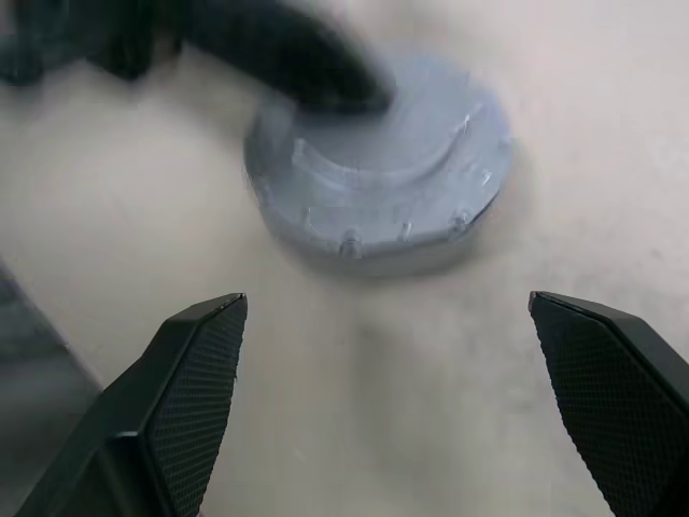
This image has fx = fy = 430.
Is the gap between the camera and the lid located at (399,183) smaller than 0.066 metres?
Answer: No
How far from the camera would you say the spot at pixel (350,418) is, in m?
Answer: 0.135 metres
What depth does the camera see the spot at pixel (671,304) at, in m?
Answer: 0.146 metres
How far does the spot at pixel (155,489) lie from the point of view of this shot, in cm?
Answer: 5.7 centimetres
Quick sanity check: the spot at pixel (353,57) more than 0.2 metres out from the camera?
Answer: No
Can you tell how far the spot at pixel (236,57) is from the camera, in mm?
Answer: 132 millimetres
